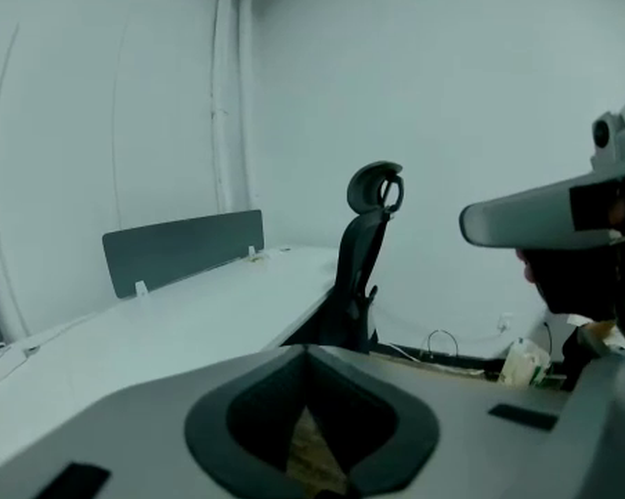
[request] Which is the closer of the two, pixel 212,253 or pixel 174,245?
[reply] Pixel 174,245
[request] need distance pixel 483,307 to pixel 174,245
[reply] 158.9 cm
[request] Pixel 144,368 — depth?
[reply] 32.9 cm
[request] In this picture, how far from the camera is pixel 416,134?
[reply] 94.7 cm
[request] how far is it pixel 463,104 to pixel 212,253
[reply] 145.8 cm
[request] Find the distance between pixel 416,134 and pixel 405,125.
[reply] 7.8 cm
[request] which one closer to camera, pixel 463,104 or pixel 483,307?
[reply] Pixel 463,104
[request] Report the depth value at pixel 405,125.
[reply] 95.4 cm
